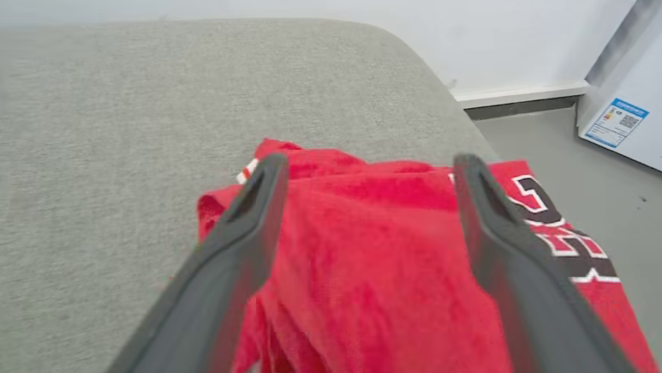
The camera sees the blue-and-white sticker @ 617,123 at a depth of 87.3 centimetres.
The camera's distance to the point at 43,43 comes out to 33.0 centimetres.
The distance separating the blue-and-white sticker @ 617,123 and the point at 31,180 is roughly 103.0 centimetres.
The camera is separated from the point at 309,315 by 16.6 centimetres.
